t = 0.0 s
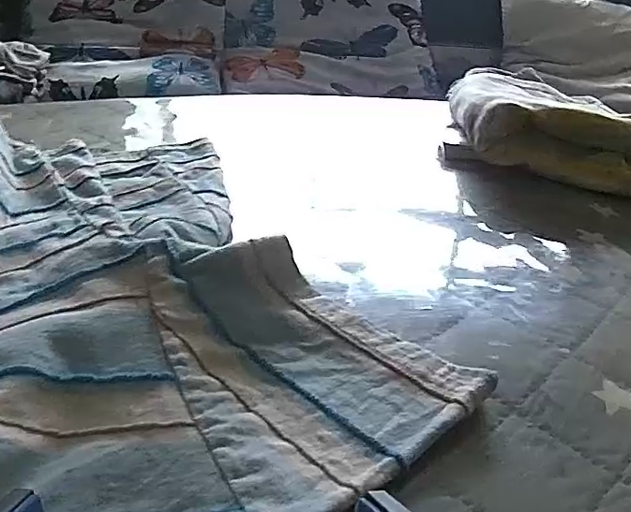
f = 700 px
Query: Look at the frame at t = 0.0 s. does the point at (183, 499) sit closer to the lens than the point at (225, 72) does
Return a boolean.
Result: true
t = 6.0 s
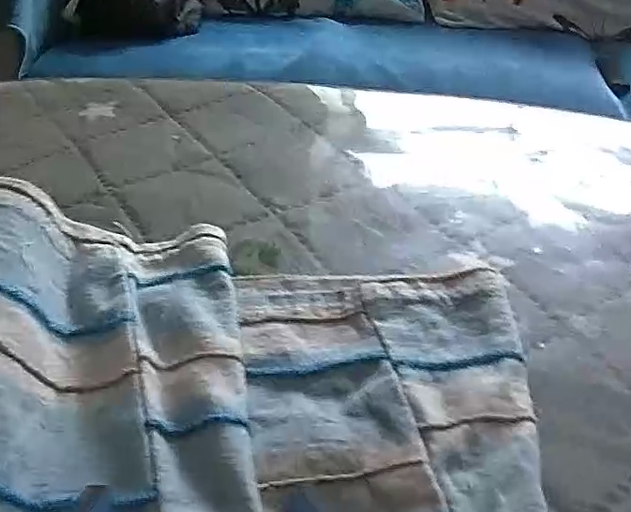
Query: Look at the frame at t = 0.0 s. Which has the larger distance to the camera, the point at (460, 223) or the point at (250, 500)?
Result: point at (460, 223)
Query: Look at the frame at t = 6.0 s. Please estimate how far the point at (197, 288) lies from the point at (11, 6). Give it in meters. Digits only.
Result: 1.195
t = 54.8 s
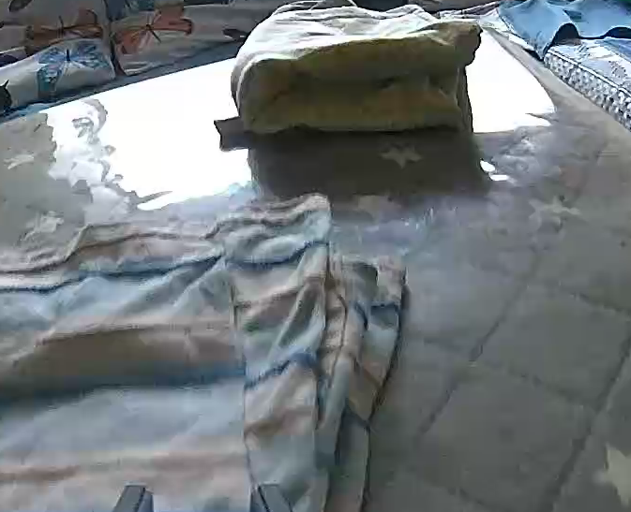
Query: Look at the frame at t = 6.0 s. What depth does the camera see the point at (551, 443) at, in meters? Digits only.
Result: 0.190
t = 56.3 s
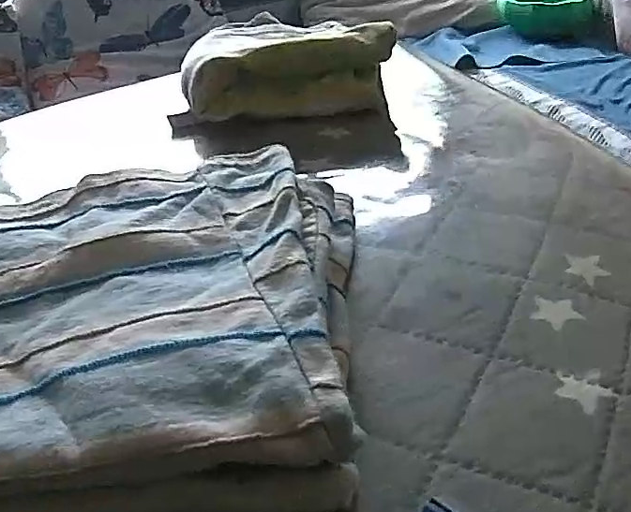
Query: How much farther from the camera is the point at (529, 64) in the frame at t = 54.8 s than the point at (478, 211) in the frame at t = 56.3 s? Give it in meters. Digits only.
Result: 0.140
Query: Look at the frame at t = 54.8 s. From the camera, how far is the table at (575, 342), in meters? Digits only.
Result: 0.258
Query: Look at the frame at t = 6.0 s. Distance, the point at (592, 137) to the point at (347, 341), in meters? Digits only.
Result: 0.205
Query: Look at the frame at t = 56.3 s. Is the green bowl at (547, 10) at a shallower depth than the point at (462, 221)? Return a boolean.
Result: false
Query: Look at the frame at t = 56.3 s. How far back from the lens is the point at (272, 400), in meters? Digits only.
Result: 0.214
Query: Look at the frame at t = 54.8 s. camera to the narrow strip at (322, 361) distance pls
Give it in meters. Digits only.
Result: 0.235
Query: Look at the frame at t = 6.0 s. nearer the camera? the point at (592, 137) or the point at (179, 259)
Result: point at (179, 259)
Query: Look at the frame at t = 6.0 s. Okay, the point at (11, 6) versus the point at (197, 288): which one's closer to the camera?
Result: point at (197, 288)
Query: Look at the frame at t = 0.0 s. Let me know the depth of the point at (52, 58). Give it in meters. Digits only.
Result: 1.776
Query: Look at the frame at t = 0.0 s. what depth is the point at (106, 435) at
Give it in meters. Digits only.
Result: 0.228
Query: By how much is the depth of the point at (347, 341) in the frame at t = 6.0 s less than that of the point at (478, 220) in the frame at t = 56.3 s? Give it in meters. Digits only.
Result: 0.136
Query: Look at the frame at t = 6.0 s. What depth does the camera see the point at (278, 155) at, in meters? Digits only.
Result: 0.318
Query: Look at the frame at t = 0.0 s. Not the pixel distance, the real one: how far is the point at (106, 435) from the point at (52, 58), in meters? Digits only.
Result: 1.785
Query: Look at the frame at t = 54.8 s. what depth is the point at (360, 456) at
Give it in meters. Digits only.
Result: 0.226
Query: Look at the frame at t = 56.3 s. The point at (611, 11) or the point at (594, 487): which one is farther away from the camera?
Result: point at (611, 11)
